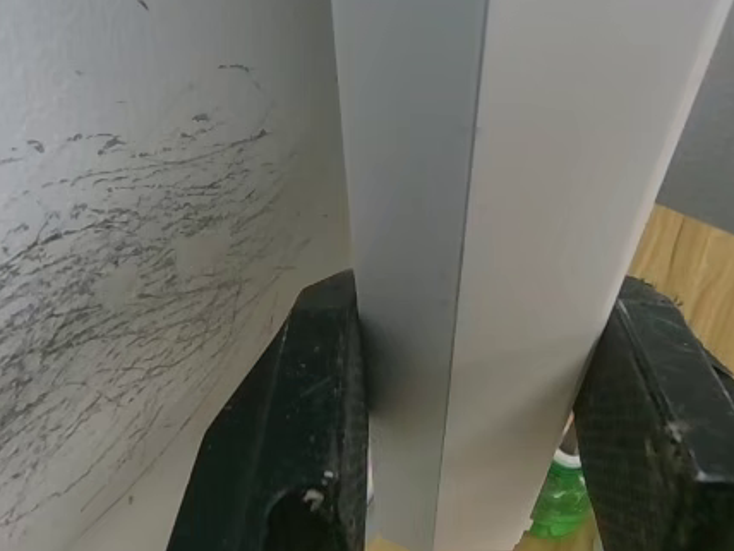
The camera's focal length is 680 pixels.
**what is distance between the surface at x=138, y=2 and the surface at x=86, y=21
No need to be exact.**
8 mm.

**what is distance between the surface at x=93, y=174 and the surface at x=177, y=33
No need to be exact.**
22 mm.

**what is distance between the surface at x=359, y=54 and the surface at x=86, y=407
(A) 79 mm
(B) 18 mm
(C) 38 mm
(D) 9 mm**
(A) 79 mm

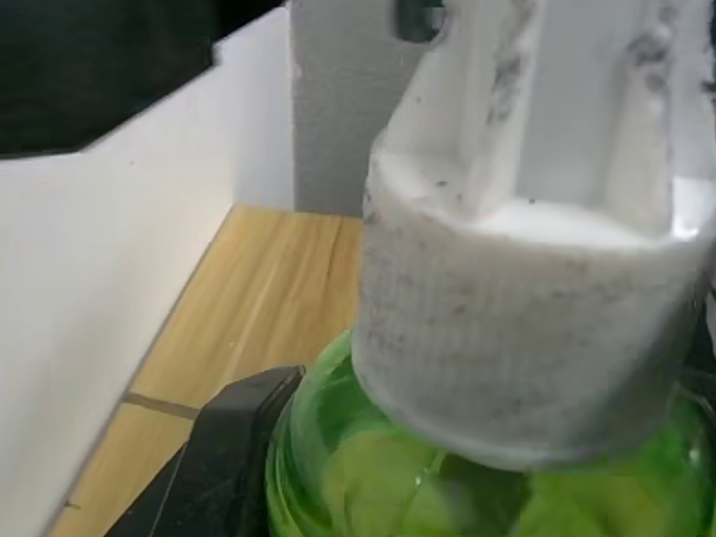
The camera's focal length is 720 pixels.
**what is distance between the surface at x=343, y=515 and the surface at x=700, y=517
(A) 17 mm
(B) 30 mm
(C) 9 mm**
(B) 30 mm

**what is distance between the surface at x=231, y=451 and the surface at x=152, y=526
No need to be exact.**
10 mm.

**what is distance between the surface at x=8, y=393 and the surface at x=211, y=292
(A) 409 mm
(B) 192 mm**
(B) 192 mm

